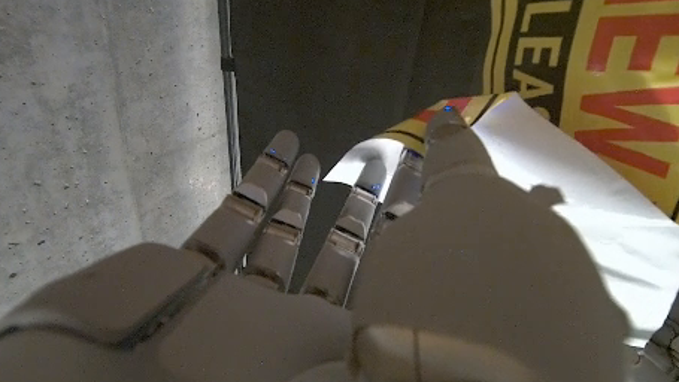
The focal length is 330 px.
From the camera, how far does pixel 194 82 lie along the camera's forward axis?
0.74 m

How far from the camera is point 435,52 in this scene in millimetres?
537

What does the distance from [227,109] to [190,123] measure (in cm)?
9.1

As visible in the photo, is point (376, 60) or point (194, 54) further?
point (194, 54)

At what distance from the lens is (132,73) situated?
1.975ft

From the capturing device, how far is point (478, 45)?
0.51 metres

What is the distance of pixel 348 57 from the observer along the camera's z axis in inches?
23.69

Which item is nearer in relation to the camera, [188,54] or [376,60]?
[376,60]

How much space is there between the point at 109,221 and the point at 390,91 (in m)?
0.57

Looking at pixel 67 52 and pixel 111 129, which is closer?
pixel 67 52

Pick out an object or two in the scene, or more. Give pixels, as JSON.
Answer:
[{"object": "yellow sheet", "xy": [634, 42]}]

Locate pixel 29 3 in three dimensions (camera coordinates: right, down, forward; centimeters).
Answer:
(-39.5, -21.8, 44.4)

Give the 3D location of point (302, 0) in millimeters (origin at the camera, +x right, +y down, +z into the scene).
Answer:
(-64, -300, 599)

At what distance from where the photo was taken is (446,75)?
540 millimetres

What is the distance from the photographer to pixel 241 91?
73.3 cm

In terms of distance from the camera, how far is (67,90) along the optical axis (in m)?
0.51

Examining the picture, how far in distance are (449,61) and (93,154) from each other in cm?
60.8

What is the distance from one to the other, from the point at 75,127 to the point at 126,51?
0.473ft
